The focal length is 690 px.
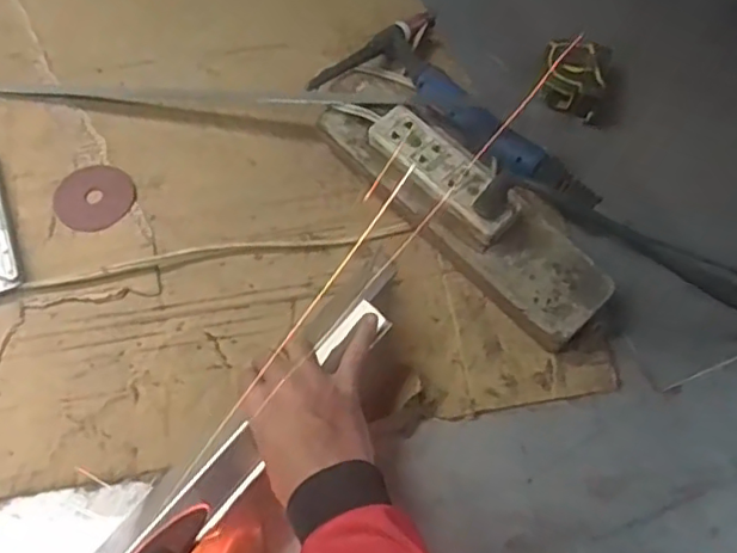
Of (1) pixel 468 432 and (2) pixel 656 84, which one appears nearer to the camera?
(1) pixel 468 432

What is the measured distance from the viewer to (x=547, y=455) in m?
0.539

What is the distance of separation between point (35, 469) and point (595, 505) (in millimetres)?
435

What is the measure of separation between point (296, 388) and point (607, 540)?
260 millimetres

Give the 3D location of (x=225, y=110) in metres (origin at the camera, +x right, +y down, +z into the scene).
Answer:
(-0.143, -0.166, 0.687)

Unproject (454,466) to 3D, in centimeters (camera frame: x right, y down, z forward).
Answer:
(6.7, 14.9, 53.6)

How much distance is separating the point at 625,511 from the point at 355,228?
0.321 meters

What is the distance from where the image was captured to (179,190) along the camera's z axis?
65.2cm

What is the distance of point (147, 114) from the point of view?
2.249ft

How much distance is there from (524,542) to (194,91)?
52.0 centimetres

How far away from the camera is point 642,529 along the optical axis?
512 millimetres

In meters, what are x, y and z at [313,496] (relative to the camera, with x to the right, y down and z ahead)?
(-0.033, 0.133, 0.413)

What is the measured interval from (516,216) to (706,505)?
0.270 m

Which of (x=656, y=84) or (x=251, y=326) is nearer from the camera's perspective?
(x=251, y=326)

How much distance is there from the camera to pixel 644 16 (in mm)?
694

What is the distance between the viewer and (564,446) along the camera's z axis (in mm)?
543

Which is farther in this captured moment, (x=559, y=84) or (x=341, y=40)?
(x=341, y=40)

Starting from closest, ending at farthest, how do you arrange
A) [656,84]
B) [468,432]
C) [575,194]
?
1. [468,432]
2. [575,194]
3. [656,84]

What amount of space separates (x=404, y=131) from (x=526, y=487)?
31.0cm

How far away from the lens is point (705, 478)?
1.750ft

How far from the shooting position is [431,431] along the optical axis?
550 mm

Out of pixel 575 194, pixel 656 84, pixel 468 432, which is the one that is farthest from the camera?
pixel 656 84

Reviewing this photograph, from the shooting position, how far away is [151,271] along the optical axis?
1.980 ft
